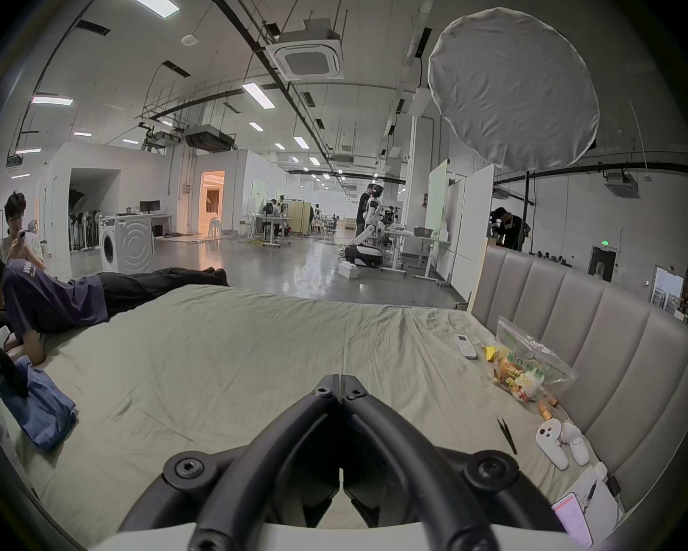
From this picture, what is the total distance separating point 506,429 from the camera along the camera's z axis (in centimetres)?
31.5

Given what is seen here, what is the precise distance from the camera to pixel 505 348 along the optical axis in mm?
442

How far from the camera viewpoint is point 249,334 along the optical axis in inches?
24.94

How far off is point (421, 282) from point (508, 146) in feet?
9.357

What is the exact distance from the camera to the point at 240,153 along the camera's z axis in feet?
19.824

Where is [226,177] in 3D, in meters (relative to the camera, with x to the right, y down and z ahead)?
(-3.862, -3.287, 6.166)

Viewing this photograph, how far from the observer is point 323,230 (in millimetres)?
7132

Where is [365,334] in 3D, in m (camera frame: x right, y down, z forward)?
(0.072, 0.199, 0.724)

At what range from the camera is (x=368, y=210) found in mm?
3907

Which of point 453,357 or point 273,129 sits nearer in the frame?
point 453,357

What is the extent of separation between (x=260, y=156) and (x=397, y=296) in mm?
7042

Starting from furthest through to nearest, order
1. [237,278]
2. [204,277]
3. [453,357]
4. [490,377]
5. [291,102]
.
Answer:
1. [291,102]
2. [237,278]
3. [204,277]
4. [453,357]
5. [490,377]

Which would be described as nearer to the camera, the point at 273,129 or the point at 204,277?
the point at 204,277

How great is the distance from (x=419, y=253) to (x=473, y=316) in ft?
14.812

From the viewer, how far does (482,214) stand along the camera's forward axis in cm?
227.0

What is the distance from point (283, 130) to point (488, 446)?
8.485 metres

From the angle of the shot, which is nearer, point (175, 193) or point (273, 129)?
point (175, 193)

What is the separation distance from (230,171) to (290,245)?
140.84 inches

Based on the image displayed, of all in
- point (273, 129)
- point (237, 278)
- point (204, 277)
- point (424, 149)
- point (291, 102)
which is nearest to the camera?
point (204, 277)

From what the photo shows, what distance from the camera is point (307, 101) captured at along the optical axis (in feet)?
18.313

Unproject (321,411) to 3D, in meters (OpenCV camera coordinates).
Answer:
(-0.009, 0.053, 0.075)

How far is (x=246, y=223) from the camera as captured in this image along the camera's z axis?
20.865 ft

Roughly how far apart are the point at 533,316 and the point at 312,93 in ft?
24.852
